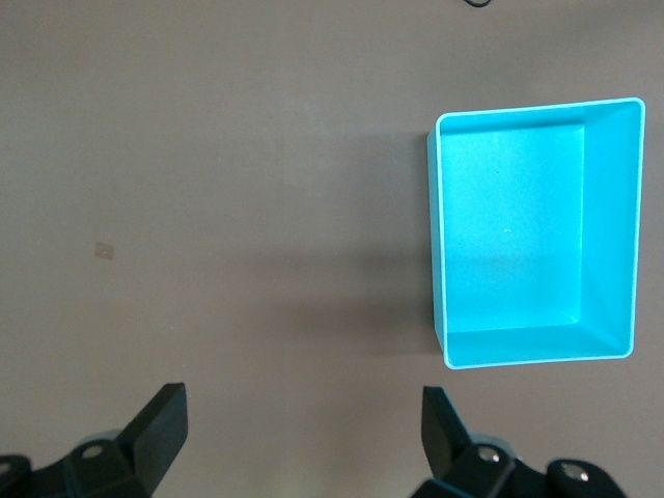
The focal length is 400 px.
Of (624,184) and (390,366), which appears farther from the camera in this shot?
(390,366)

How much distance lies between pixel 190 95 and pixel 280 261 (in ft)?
0.883

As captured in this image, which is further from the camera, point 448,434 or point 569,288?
point 569,288

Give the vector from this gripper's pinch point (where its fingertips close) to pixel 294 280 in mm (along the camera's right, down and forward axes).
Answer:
(-50, -15, 443)

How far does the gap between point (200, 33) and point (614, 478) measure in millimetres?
934

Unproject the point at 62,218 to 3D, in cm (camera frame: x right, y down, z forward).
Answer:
(-40.5, -4.8, 59.3)

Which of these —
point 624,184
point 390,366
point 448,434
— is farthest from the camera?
point 390,366

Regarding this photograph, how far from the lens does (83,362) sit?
2.059 ft

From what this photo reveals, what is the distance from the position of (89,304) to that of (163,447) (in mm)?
580

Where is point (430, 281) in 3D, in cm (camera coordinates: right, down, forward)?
(14.4, 4.7, 60.9)

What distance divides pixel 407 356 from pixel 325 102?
400 millimetres

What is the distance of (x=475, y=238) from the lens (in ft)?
1.962

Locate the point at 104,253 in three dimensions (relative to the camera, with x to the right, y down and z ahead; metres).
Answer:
(-0.347, 0.005, 0.600)

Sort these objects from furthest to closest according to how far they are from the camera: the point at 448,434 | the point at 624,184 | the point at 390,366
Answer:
the point at 390,366
the point at 624,184
the point at 448,434

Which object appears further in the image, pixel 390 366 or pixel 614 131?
pixel 390 366

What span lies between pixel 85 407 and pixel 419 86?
71.5 cm

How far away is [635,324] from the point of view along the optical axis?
0.613 m

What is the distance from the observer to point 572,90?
0.566m

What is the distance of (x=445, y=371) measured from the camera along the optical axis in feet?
2.063

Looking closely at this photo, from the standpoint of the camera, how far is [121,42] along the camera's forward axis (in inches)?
21.85

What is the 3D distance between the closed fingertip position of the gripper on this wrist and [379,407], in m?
0.517

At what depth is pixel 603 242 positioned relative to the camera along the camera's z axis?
1.797 ft

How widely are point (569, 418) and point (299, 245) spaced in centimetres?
51.0

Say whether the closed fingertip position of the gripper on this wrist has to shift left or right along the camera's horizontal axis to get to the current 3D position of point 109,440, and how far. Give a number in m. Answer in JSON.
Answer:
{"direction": "left", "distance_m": 0.054}

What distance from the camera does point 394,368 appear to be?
0.628m

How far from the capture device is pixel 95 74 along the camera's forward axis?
56.2 cm

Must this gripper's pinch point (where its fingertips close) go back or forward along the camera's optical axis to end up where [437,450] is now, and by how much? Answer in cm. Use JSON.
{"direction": "back", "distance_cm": 3.7}
